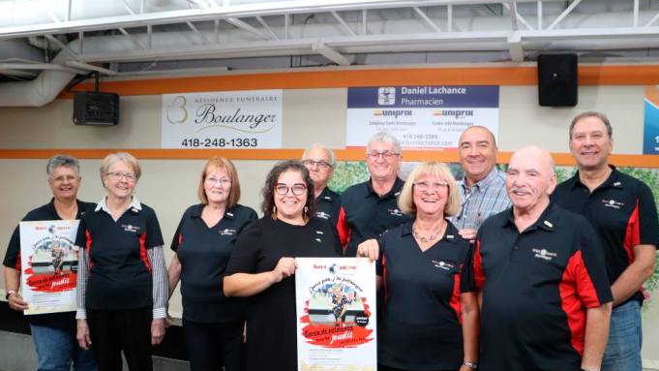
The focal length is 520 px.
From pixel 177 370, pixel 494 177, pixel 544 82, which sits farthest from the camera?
pixel 544 82

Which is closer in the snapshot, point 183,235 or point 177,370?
point 183,235

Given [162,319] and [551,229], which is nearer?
[551,229]

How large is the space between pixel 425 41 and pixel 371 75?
992mm

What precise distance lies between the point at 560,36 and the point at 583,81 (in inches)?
33.4

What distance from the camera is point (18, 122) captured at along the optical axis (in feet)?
22.7

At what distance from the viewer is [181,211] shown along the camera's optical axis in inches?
241

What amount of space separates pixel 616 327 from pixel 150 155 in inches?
208

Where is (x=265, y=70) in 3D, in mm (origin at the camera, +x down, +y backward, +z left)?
(-1269, -5703, 703)

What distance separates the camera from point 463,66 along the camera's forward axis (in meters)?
5.07

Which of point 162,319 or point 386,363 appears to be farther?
point 162,319

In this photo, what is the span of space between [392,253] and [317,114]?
3696mm

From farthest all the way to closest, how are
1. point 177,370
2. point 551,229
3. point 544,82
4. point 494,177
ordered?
1. point 544,82
2. point 177,370
3. point 494,177
4. point 551,229

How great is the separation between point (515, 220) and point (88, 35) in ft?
17.9

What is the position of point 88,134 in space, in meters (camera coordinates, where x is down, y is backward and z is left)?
(-0.65, -6.53, 3.03)

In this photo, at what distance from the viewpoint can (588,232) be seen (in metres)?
1.83

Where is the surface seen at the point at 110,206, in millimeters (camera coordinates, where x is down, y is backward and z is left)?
(114, -2792, 1174)

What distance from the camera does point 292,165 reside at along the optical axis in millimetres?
2180

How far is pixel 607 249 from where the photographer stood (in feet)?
7.37

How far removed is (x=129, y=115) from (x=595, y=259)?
18.8 ft

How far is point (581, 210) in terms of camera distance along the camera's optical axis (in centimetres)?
231

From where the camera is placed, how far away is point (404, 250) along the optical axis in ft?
6.62

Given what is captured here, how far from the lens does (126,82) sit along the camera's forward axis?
248 inches
